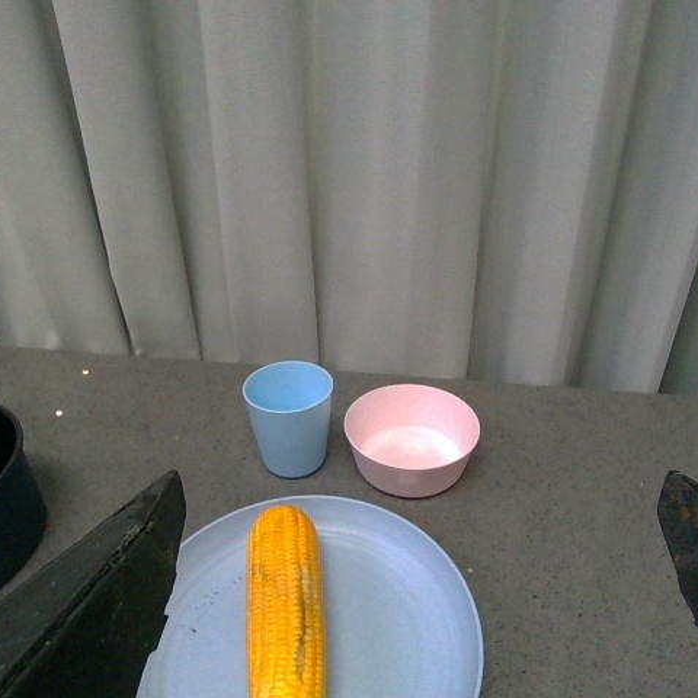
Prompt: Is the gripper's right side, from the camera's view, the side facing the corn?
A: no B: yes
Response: A

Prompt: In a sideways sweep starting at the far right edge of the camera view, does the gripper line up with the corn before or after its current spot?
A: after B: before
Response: A

